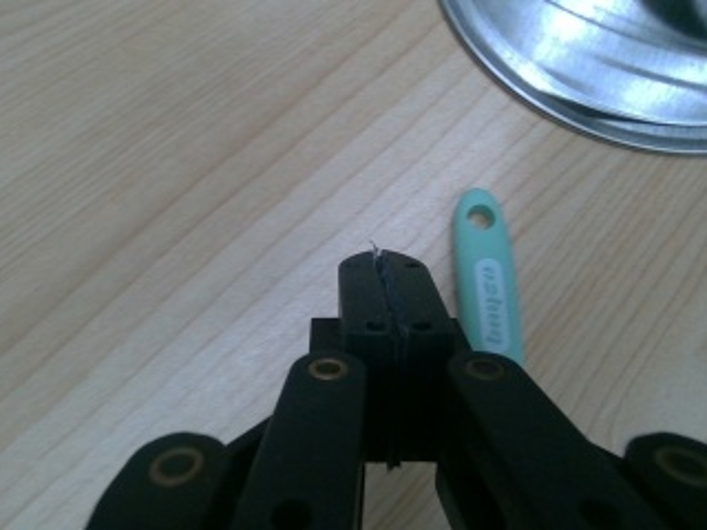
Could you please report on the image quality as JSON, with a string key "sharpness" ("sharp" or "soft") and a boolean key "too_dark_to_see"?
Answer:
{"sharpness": "soft", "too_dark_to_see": false}
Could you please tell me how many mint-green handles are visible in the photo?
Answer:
Just one.
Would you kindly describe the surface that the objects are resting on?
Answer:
They are resting on a light-coloured surface with a wood-grain pattern.
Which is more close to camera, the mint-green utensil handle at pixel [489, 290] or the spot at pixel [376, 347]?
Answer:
The spot at pixel [376, 347].
